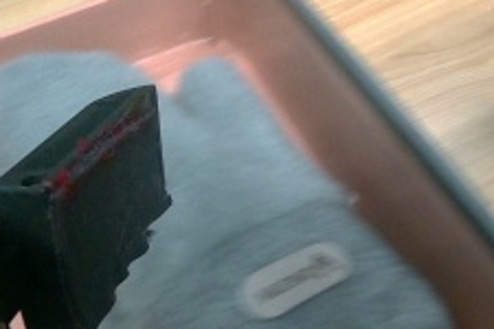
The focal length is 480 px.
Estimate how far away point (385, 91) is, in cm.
17.8
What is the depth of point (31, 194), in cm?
6.0
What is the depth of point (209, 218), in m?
0.172
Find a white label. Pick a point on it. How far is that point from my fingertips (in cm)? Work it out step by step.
Where the fingertips would meet: at (352, 130), depth ≈ 11.4 cm
White label: at (312, 268), depth ≈ 15.5 cm
Ahead = object depth − fingertip depth = 15.5 − 11.4 = 4.1 cm
Right of the fingertips ≈ -0.9 cm
Down from the fingertips ≈ 4.8 cm
Distance = √(ahead² + right² + down²) = √(4.1² + (-0.9)² + 4.8²) = 6.4 cm
